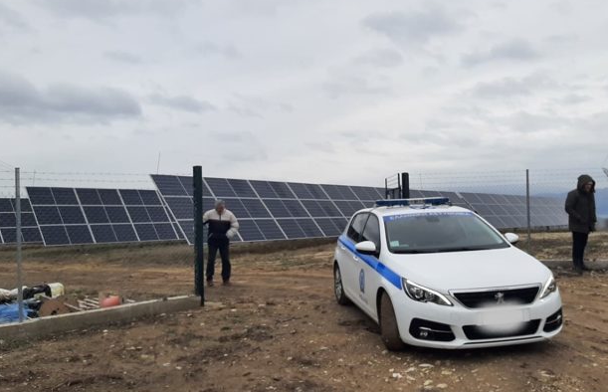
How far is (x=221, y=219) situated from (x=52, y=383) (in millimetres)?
5276

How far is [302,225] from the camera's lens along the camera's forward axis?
18.7 m

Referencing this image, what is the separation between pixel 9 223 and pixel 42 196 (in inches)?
395

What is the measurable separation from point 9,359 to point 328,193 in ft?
57.0

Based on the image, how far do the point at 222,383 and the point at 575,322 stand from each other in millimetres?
4225

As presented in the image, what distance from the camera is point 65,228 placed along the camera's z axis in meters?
19.8

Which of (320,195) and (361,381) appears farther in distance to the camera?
(320,195)

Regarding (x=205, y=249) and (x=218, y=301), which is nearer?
(x=218, y=301)

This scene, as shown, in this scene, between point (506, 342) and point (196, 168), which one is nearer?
point (506, 342)

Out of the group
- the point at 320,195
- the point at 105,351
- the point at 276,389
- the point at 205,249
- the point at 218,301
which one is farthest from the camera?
the point at 320,195

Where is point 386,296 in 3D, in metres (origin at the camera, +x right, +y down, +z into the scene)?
(0.82, 1.01, 5.49)

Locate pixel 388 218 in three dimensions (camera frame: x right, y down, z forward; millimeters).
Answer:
(1027, 273, 6688)

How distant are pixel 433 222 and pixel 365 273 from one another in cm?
104

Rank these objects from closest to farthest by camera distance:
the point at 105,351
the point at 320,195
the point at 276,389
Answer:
the point at 276,389, the point at 105,351, the point at 320,195

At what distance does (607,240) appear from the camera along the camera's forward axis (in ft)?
52.5

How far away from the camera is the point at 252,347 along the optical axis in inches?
237

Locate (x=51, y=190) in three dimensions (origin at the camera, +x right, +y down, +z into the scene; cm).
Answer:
(-994, -21, 2236)

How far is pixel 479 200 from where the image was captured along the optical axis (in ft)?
87.1

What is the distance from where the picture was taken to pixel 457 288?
4.95 m

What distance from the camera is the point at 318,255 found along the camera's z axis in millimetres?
16686

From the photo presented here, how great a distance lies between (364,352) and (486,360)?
1.19m

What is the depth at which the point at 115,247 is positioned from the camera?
24.6 metres

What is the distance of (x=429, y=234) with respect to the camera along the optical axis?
6335 mm
